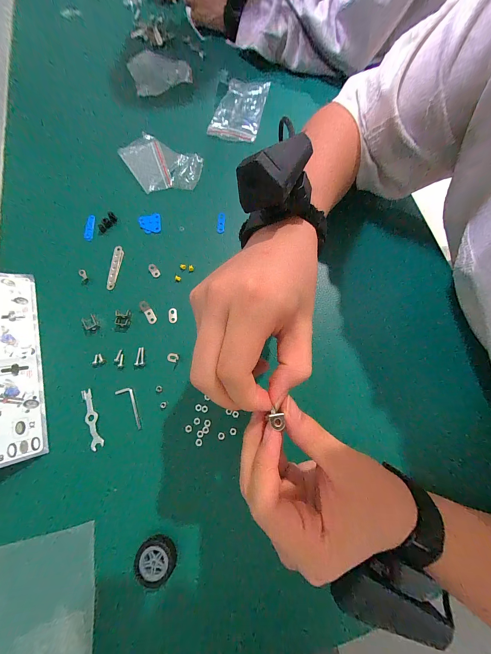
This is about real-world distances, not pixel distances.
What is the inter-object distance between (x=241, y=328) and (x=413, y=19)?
0.675 meters

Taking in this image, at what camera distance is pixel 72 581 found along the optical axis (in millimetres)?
237

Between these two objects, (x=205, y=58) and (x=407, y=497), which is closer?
(x=407, y=497)

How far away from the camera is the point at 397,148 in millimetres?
264

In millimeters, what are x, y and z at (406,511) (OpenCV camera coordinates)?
(110, 126, 167)

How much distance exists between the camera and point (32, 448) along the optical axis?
267 mm

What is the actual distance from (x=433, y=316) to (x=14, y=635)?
560 millimetres

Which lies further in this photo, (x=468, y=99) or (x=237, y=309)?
(x=468, y=99)

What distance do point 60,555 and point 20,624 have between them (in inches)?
2.37

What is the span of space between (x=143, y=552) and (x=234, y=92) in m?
0.636

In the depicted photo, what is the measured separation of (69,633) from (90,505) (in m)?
0.099

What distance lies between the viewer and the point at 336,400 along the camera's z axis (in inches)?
13.38

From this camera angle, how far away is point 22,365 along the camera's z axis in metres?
0.290

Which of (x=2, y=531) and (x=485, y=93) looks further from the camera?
(x=2, y=531)

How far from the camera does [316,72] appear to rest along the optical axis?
0.419 meters

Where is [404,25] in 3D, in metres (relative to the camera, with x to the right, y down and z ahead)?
(0.274, -0.521, 0.423)

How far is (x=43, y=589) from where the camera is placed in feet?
0.776

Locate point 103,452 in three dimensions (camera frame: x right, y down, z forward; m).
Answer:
(-0.158, 0.140, 0.273)

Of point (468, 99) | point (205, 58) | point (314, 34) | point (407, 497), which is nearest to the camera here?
point (407, 497)

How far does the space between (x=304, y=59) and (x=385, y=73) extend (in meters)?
0.304

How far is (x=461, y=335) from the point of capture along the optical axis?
1.024ft

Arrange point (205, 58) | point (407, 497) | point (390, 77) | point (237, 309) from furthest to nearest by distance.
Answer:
point (205, 58) > point (390, 77) > point (407, 497) > point (237, 309)

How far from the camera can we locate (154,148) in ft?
1.239
